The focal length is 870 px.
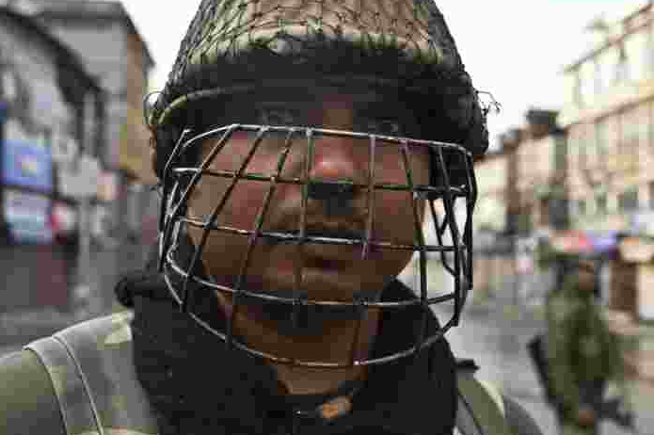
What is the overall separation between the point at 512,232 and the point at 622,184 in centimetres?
1794

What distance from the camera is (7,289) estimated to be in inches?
1120

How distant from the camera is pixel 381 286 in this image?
1.32 m

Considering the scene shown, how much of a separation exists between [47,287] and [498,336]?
56.7ft

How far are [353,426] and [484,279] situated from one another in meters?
61.2

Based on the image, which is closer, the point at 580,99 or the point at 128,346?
the point at 128,346

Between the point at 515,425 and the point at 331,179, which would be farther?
the point at 515,425

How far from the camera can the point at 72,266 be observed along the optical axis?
3676cm

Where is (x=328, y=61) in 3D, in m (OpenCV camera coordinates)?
(0.00, -0.23, 1.26)

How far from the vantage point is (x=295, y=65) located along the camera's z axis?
1254mm

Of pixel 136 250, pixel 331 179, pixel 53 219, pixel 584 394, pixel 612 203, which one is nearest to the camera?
pixel 331 179

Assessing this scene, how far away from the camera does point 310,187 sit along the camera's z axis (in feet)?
3.92

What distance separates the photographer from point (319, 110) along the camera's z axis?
1277 mm

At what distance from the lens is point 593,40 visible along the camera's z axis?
4529 cm

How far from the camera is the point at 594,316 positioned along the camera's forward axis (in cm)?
622

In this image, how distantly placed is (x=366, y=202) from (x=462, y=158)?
260 millimetres

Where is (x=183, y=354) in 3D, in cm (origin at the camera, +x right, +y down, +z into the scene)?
(-21, 20, 129)

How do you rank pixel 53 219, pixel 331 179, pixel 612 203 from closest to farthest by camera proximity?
pixel 331 179
pixel 53 219
pixel 612 203

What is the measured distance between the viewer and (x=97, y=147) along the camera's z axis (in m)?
40.7

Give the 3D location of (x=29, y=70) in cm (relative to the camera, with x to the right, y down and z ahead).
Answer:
(-1035, -513, 3006)

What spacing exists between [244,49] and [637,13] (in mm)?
42041

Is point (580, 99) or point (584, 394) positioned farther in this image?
point (580, 99)

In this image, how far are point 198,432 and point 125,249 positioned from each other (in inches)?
1829
